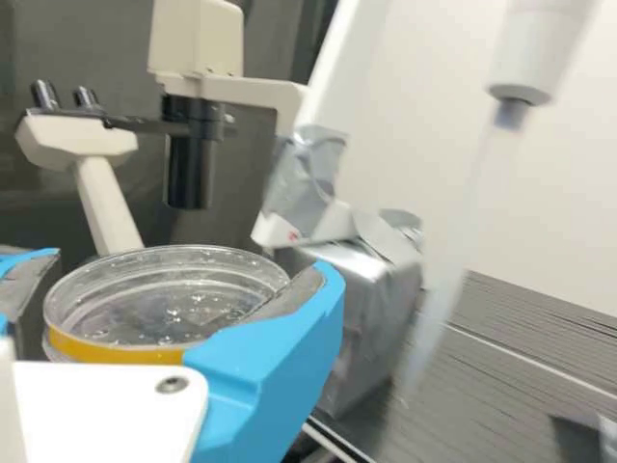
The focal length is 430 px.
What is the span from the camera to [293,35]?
40.56 inches

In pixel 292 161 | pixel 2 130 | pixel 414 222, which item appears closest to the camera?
pixel 292 161

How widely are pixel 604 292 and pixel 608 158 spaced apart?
0.761ft

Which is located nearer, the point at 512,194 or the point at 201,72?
the point at 201,72

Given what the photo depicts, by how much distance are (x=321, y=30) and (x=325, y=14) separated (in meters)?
0.04

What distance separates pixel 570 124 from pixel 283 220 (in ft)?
2.28

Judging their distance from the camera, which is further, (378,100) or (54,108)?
(378,100)

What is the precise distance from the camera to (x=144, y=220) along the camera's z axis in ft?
2.85

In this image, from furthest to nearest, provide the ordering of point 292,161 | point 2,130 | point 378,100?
point 378,100, point 2,130, point 292,161

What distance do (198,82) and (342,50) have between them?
156 mm

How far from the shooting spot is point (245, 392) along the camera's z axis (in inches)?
2.73

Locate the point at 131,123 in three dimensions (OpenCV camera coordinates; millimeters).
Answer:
(-151, -91, 372)

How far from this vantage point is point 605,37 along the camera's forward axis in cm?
73.3

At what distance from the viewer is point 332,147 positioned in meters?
0.31

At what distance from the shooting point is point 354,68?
1.006 feet

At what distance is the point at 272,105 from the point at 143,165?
580 millimetres

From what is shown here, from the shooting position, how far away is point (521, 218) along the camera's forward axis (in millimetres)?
830

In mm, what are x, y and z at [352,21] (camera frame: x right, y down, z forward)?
(29, -139, 290)

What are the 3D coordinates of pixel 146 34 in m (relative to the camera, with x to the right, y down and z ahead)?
(-0.292, -0.354, 0.788)

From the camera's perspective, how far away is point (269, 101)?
34.0cm

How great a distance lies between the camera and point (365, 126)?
1.02 meters

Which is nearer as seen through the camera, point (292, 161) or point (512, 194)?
point (292, 161)

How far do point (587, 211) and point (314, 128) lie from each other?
0.68 meters
